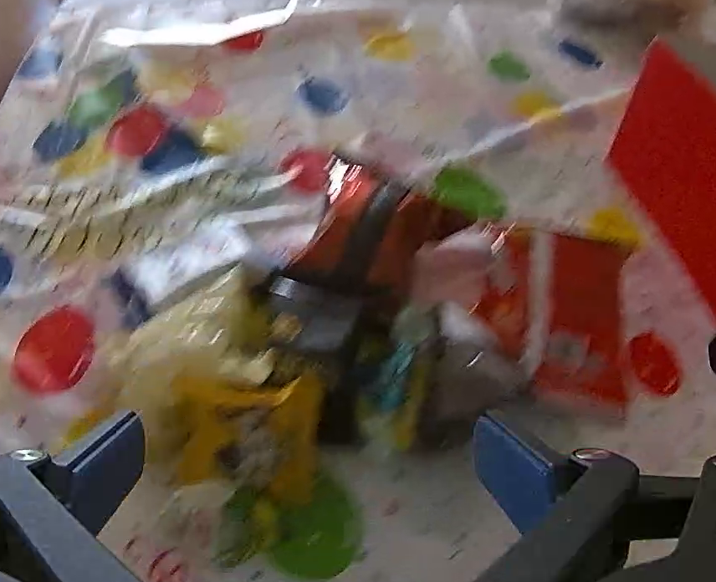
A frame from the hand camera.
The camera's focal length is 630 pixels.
Query: Which is further off, the spot at pixel x=456, y=146 or the spot at pixel x=580, y=90?
Result: The spot at pixel x=580, y=90 is further.
Query: how far away is the spot at pixel x=593, y=510 from the camera in this shot
Result: Roughly 81 mm.
Query: How far off is the spot at pixel x=77, y=197 from whoever took this picture?
Result: It's roughly 353 mm from the lens.
Query: depth of the spot at pixel x=520, y=283
Result: Somewhere near 303 mm.
Query: the depth at the spot at pixel x=334, y=288?
Result: It's roughly 279 mm from the lens.
